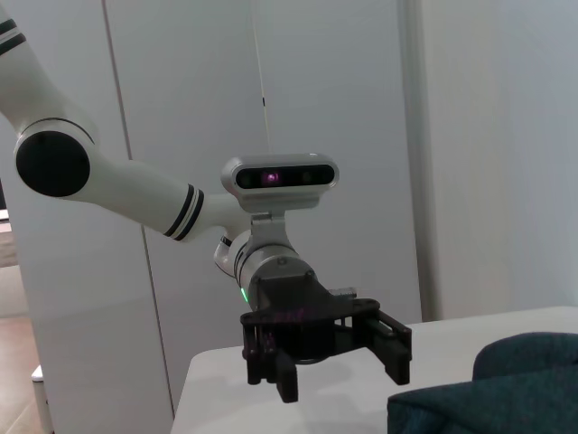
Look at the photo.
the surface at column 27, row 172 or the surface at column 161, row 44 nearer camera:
The surface at column 27, row 172
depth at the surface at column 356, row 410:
59.4 cm
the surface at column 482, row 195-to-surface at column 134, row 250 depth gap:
25.1 cm
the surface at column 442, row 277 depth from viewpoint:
126.5 cm
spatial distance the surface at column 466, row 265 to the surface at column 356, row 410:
64.4 cm
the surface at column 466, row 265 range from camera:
115.7 cm
